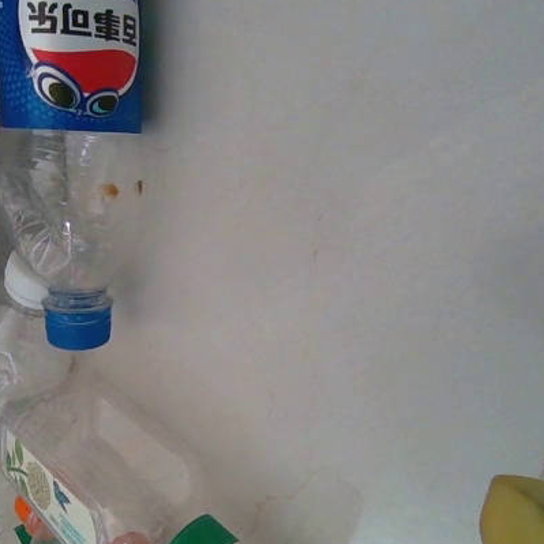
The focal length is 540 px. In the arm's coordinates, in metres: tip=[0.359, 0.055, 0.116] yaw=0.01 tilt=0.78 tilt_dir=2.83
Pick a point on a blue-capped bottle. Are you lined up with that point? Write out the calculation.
Blue-capped bottle: at (68, 186)
Spot straight below the gripper: (439, 360)
Error right in the image ≈ -0.126 m
Error up in the image ≈ 0.051 m
Image right, in the arm's axes = (cos(yaw), sin(yaw)) = (cos(0.01), sin(0.01)) = (1.000, 0.010)
Image up, in the arm's axes = (-sin(yaw), cos(yaw)) = (-0.010, 1.000)
Move = error right * image right + error up * image up = -0.126 * (1.000, 0.010) + 0.051 * (-0.010, 1.000) = (-0.127, 0.050) m
Target = tip + move = (0.359, 0.055) + (-0.127, 0.050) = (0.232, 0.105) m
Distance to move = sqrt((-0.127)^2 + 0.050^2) = 0.136 m
Lined up (within 0.02 m)? 0.136 >= 0.02, so no
